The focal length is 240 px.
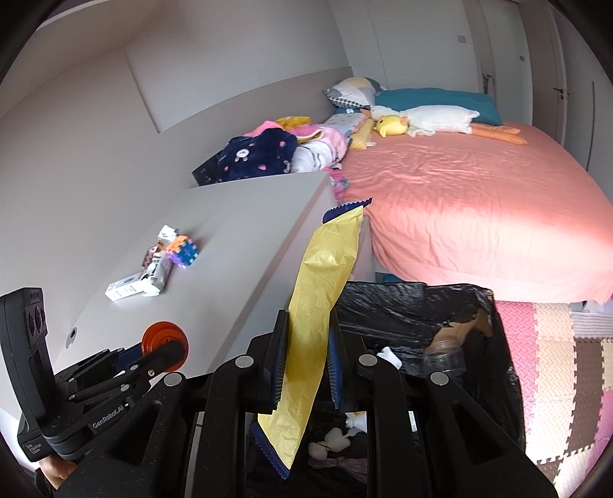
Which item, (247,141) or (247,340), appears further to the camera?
(247,141)

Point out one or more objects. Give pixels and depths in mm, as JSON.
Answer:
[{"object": "long yellow wrapper", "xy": [322, 307], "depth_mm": 104}]

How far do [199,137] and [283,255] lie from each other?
64.2 cm

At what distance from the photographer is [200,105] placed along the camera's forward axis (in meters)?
0.65

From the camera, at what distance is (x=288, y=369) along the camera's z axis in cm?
10.1

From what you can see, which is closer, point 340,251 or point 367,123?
point 340,251

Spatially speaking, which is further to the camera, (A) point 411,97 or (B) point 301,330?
(A) point 411,97

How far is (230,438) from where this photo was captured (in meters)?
0.04

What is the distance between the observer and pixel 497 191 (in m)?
0.69

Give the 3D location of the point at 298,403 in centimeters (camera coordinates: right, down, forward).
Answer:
(-0.4, 6.4, 8.9)

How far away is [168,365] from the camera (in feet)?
0.47

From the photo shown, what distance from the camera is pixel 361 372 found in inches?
2.85

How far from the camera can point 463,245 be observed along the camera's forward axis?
0.73 m

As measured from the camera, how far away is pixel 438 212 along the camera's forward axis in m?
0.74

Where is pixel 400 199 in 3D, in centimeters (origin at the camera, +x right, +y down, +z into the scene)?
(34.5, -21.7, 80.8)

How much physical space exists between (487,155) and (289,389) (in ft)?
4.52

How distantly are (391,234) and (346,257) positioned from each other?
2.643 ft

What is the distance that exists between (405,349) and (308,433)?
0.26 meters
